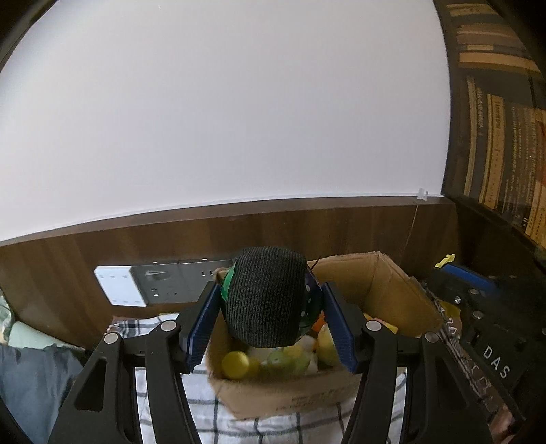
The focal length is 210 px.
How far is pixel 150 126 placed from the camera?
0.235 metres

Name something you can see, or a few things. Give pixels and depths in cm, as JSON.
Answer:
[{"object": "box", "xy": [358, 273], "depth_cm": 28.0}, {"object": "wall panel", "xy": [102, 239], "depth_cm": 25.9}, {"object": "ribbed black knit cover", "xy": [266, 294], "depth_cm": 8.8}]

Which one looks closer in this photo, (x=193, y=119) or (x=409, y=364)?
(x=409, y=364)

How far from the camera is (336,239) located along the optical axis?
0.316m

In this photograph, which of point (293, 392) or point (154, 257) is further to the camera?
point (154, 257)

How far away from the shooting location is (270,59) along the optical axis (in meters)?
0.216

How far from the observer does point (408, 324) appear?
0.203 meters

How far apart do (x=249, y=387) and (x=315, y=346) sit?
0.142 meters

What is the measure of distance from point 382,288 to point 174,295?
33.1 centimetres

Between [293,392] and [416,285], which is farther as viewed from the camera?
[416,285]

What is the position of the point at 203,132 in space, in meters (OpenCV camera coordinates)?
(-0.091, -0.137, 0.255)

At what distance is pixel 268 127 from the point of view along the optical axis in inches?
10.44

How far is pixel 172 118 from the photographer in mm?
237

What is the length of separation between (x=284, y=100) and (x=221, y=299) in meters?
0.266

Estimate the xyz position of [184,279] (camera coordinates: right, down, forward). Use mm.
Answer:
(-136, 75, 307)

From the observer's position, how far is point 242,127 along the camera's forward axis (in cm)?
26.0

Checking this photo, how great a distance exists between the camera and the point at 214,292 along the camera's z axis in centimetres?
9.6

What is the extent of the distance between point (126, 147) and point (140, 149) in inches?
1.00
